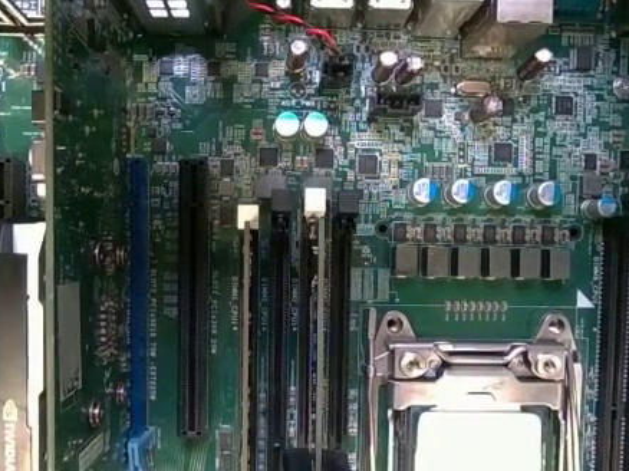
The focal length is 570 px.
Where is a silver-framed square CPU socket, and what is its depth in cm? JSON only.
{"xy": [478, 440], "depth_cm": 18.8}
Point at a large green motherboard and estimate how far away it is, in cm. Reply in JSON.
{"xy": [503, 128], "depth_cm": 19.0}
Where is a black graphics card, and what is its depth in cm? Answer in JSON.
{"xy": [15, 418], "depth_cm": 12.2}
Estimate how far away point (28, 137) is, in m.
0.187
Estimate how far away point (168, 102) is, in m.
0.188
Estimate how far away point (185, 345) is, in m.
0.189
